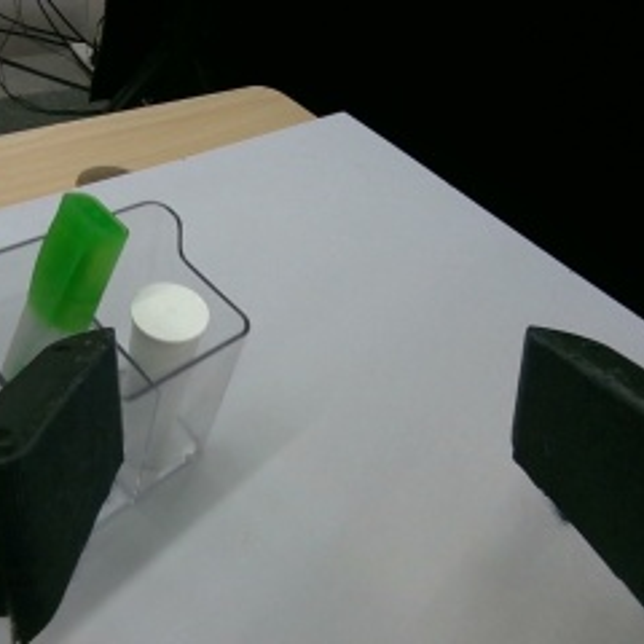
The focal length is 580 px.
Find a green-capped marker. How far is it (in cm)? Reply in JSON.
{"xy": [81, 248], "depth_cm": 17.2}
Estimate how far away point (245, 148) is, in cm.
46.1
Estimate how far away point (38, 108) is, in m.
1.59
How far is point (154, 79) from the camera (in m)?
1.26
